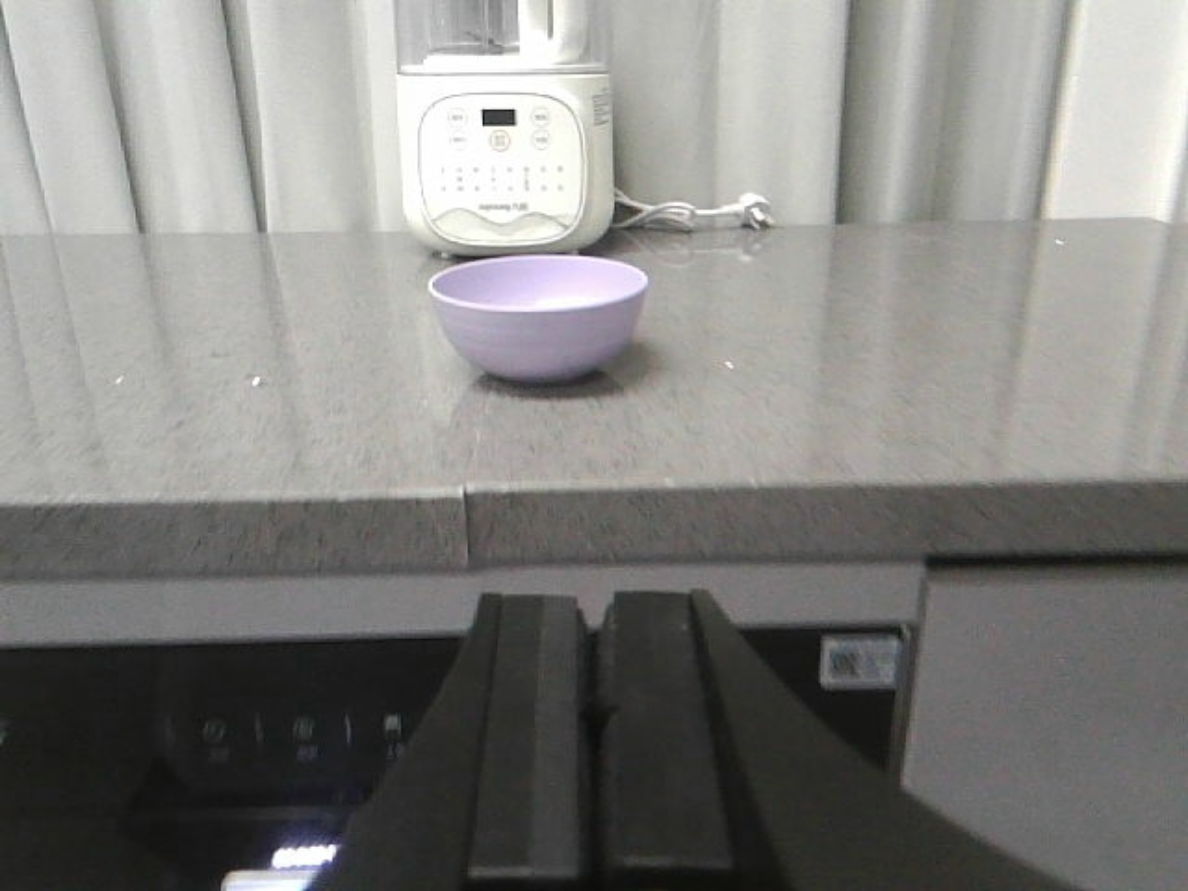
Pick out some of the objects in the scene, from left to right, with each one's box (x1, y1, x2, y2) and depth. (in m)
1. white blender: [397, 0, 614, 256], 0.801 m
2. purple bowl: [429, 254, 648, 382], 0.502 m

